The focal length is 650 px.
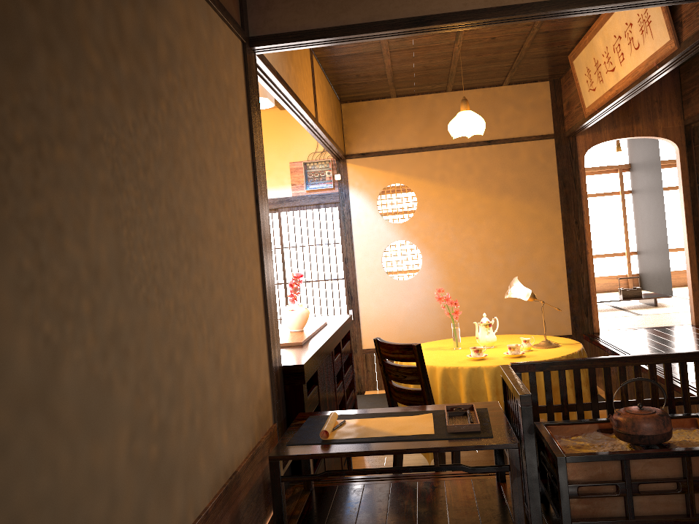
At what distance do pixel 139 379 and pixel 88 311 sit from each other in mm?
285

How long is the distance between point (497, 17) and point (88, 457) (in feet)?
7.83

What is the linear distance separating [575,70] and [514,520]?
4.43 metres

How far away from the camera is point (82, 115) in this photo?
140 cm

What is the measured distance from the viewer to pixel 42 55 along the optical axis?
126 cm

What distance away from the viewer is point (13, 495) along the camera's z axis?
108 cm

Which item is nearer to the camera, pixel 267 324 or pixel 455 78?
pixel 267 324

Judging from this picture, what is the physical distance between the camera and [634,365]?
108 inches

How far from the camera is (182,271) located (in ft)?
6.27

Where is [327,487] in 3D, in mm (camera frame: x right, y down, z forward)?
(-97, 1002, 2906)

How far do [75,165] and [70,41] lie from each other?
268mm

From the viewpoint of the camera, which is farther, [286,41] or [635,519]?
[286,41]

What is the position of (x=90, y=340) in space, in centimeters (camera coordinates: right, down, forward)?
(-54, 16, 136)

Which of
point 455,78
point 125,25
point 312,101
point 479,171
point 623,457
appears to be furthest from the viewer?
point 479,171

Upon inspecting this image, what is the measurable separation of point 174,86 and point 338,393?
270 centimetres

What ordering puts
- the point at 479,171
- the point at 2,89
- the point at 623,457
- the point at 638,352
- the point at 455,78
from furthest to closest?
the point at 479,171, the point at 455,78, the point at 638,352, the point at 623,457, the point at 2,89

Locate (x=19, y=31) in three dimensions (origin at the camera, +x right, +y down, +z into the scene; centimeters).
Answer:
(-61, -43, 119)

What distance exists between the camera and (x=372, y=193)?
6.77m

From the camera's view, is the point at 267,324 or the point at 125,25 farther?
the point at 267,324

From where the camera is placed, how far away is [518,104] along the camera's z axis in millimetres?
6579

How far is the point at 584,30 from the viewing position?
16.4 feet

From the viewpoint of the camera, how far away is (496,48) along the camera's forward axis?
17.4 feet

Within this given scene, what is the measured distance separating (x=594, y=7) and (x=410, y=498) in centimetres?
223
